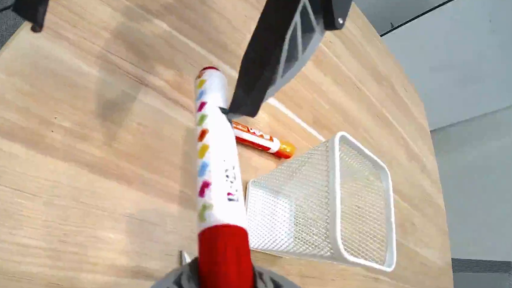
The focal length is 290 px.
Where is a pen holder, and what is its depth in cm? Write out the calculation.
Pixel: (323, 206)
Opposite edges: (316, 259), (334, 135)
Apparent size = √((334 - 316)² + (259 - 135)²) = 125 px
True size ≈ 9.0 cm
Distance from the camera = focal length × true size / apparent size = 290 × 9.0 / 125 = 20.9 cm
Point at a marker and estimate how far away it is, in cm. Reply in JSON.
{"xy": [246, 136], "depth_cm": 29.0}
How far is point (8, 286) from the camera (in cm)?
15.4
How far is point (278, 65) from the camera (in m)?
0.123
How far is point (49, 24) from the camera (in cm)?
20.1
